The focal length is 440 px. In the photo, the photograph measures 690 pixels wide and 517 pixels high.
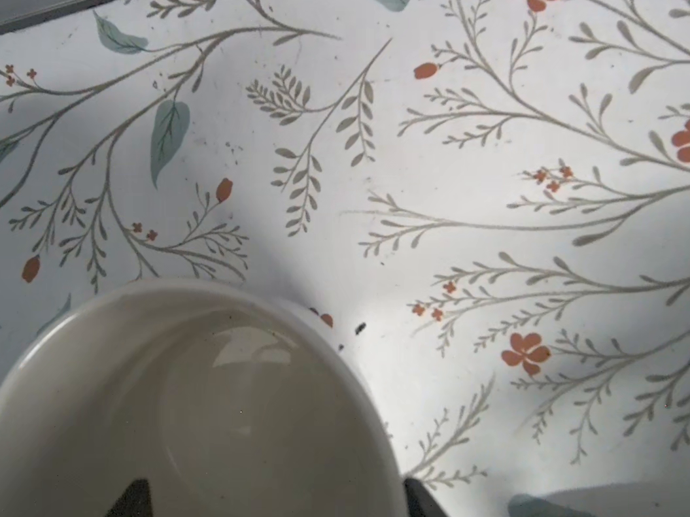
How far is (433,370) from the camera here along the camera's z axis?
0.547 feet

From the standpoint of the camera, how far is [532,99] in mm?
174

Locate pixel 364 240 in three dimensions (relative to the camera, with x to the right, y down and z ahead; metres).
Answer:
(0.006, -0.006, 0.169)

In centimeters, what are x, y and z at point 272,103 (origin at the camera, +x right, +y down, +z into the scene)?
(-3.0, -5.7, 17.1)

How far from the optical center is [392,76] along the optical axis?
17.3 cm

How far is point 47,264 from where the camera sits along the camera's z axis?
16.4 cm

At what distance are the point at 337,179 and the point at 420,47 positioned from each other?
0.185ft

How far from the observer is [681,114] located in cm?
17.5

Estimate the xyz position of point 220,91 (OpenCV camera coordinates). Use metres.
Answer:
(-0.051, -0.063, 0.171)

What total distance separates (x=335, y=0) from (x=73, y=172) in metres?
0.12

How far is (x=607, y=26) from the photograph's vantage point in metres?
0.18

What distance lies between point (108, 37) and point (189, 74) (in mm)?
40

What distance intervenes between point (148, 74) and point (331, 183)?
0.09 m

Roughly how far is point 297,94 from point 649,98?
0.409 ft

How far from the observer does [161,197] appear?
16.8 cm

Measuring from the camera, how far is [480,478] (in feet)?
0.54

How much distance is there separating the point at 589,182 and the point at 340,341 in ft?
0.34

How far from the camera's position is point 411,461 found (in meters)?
0.16
